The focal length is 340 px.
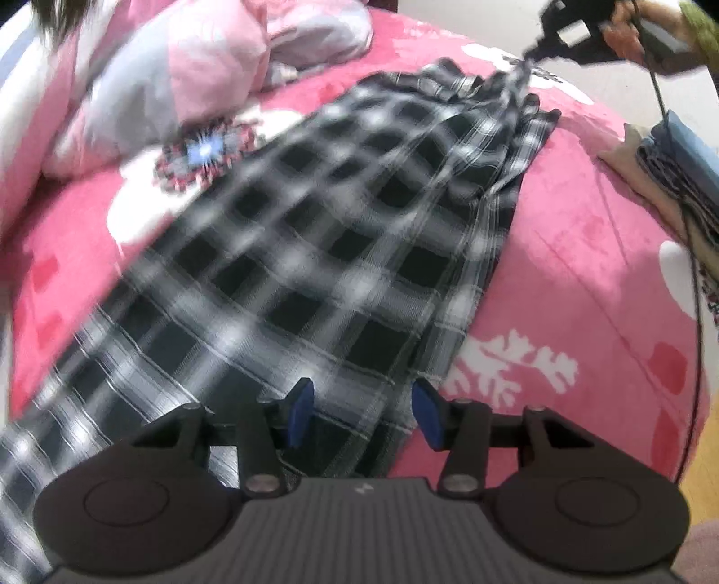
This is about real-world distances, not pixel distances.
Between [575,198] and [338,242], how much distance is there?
0.239 m

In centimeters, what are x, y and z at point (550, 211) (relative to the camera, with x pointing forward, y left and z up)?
(25.6, -16.9, 8.8)

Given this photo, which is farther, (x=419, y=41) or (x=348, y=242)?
(x=419, y=41)

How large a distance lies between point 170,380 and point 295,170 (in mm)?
199

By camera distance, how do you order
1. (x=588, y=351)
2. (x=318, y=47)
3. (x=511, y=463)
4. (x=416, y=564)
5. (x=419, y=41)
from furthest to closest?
(x=419, y=41) → (x=318, y=47) → (x=588, y=351) → (x=511, y=463) → (x=416, y=564)

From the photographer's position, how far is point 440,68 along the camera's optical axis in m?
0.375

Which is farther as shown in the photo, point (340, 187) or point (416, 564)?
point (340, 187)

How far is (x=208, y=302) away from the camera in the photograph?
20.7 centimetres

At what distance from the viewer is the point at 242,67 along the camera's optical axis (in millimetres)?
285

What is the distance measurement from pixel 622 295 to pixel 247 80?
17.29 inches

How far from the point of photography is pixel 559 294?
0.214 metres

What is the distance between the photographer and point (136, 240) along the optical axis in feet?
0.827

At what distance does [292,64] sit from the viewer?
36.4cm

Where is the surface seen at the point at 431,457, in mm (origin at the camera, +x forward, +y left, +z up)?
(164, -37, -79)

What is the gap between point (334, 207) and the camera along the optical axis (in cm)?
24.7

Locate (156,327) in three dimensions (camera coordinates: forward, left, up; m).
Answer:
(0.198, 0.139, -0.012)

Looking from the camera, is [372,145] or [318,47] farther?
[318,47]

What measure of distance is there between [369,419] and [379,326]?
0.180 feet

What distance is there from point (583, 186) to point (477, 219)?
0.161m

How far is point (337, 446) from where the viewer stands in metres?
0.162

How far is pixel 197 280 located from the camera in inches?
8.50

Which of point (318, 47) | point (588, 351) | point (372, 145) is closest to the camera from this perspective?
point (588, 351)

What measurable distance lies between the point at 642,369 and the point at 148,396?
0.346m
